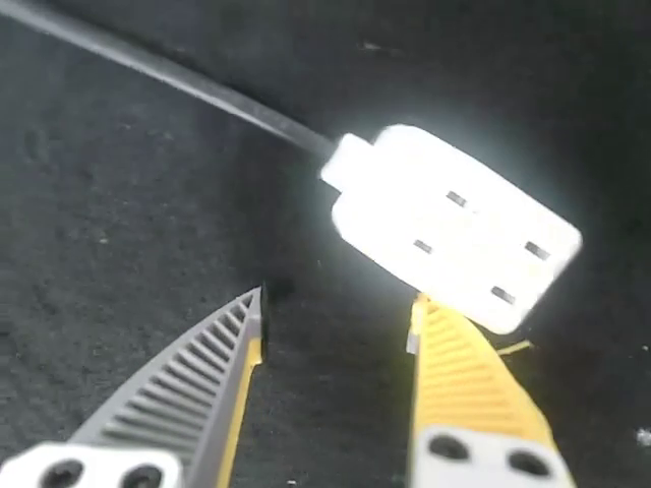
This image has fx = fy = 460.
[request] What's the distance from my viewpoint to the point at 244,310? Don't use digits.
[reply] four inches
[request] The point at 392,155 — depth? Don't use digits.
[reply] four inches
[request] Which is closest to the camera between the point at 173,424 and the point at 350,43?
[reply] the point at 173,424
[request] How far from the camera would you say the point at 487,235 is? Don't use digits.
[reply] four inches
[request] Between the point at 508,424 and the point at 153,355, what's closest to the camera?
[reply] the point at 508,424
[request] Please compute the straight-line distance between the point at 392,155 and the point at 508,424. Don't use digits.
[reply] two inches
